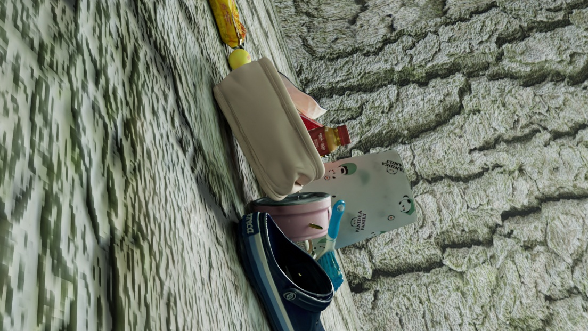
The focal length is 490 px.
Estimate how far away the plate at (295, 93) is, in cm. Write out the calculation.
Endpoints: (258, 59), (321, 116)
True size ≈ 20.2 cm
Size in pixels = √((321 − 258)² + (116 − 59)²) = 85 px
Distance = focal length × true size / size in pixels = 490 × 20.2 / 85 = 116.4 cm
